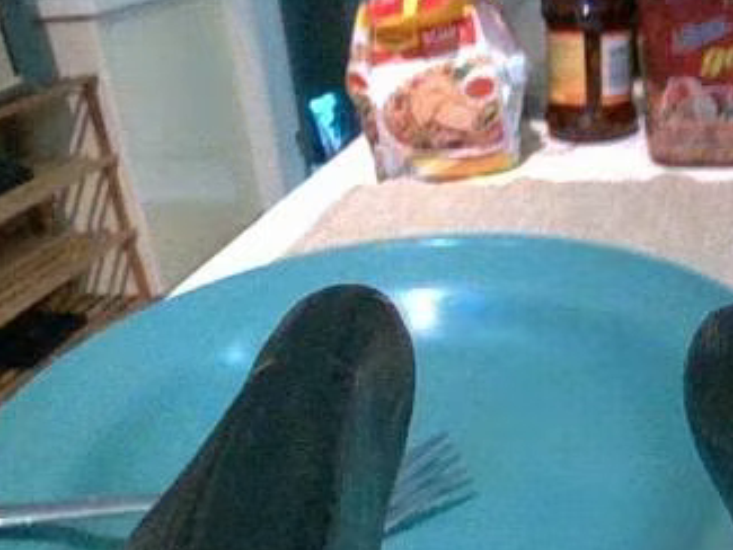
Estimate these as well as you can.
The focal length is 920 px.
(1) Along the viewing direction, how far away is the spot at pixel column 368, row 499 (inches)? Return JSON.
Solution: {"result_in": 3.1}
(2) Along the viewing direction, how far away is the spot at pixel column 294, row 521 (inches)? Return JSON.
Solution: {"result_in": 2.5}
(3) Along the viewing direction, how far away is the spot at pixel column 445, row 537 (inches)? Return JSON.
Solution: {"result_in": 9.1}
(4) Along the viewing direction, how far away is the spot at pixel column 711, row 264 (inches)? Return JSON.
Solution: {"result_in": 14.8}
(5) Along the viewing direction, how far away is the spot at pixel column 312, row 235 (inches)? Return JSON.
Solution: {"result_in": 18.7}
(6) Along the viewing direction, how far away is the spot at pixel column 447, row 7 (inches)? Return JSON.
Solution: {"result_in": 19.8}
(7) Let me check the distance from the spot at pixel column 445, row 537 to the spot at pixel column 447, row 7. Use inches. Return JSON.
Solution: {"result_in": 13.6}
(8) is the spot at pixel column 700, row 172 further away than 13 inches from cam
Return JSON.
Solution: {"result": true}
